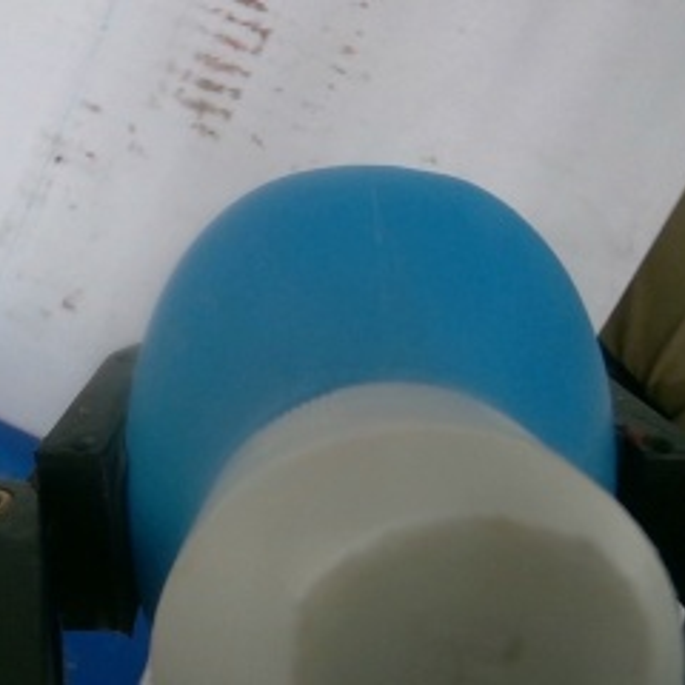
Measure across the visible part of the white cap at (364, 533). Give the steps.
True span ~ 3.9 cm
Edge pixels: (192, 533), (640, 533)
Apparent span = 640 - 192 = 448 px
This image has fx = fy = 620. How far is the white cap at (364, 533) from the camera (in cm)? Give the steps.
Distance = focal length * true span / apparent span = 620 * 3.9 / 448 = 5.4 cm
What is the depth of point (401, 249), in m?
0.08
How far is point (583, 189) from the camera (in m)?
0.31
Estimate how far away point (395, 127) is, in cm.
31.3
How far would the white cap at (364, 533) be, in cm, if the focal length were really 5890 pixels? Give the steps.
Distance = focal length * true span / apparent span = 5890 * 3.9 / 448 = 51.3 cm
